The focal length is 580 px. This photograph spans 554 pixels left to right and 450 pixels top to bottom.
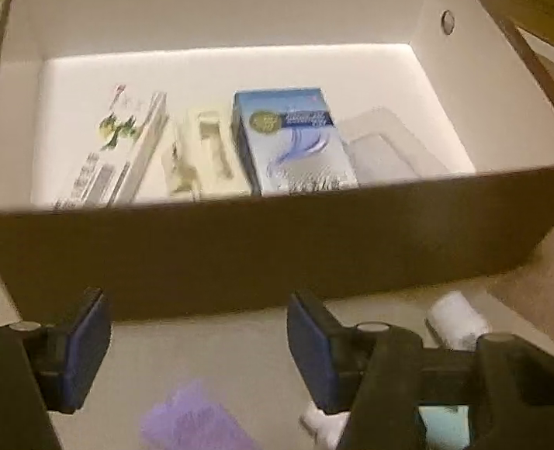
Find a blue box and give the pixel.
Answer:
(292,139)

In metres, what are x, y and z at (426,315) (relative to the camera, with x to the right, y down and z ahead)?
(0.097, 0.059, 0.363)

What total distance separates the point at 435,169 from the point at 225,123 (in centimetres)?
16.8

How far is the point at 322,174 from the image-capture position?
36.8cm

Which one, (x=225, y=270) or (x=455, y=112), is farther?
(x=455, y=112)

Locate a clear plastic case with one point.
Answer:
(386, 147)

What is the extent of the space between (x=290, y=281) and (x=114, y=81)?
0.23 metres

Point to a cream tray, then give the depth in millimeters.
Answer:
(203, 154), 382 millimeters

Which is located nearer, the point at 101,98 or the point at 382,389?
the point at 382,389

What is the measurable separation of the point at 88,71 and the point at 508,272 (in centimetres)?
36.5

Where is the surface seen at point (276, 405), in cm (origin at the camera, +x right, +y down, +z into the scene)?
(0.2, 10.4, 32.3)

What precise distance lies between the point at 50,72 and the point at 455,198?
33.4cm

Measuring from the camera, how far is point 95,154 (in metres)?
0.37

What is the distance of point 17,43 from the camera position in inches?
13.40

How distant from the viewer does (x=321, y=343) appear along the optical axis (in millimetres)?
113

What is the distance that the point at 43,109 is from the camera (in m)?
0.42

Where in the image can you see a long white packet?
[110,147]

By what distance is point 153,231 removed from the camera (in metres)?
0.26

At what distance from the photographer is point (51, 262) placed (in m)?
0.26

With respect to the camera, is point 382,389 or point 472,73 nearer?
point 382,389

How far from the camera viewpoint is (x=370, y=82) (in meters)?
0.49
